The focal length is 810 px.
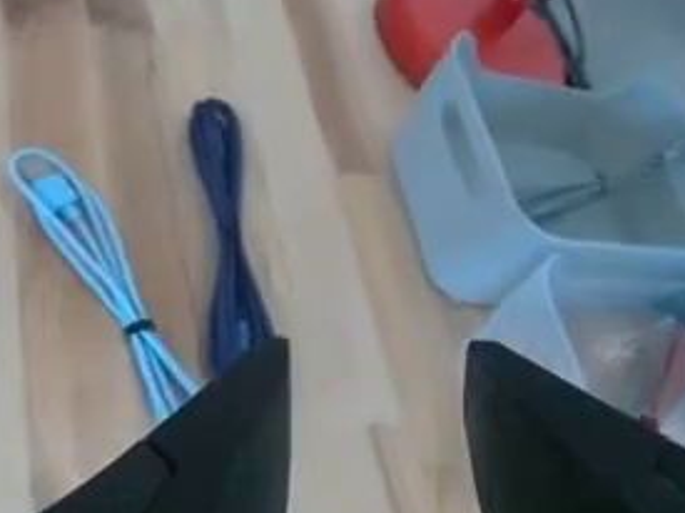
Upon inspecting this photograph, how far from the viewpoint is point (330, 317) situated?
40.2cm

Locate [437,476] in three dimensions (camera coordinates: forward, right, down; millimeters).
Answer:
(384, 43, 102)

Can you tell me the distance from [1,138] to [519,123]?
31.4 cm

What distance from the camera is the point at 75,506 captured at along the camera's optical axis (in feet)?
0.209

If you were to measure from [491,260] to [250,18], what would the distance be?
0.690ft

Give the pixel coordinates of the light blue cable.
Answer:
[103, 267]

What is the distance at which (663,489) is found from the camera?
6.8 cm

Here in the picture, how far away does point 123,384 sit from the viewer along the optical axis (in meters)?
0.332

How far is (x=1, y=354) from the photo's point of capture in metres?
0.315

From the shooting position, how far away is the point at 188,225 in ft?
1.276

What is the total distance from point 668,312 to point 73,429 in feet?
1.143

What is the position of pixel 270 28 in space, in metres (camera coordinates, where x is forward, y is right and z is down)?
(0.492, -0.045, -0.139)

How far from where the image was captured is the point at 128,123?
405 millimetres

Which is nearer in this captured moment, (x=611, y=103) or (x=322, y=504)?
(x=322, y=504)

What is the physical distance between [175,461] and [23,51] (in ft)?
1.231

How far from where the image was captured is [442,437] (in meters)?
0.397

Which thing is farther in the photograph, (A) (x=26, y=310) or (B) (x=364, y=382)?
(B) (x=364, y=382)

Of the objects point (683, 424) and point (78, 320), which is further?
point (683, 424)
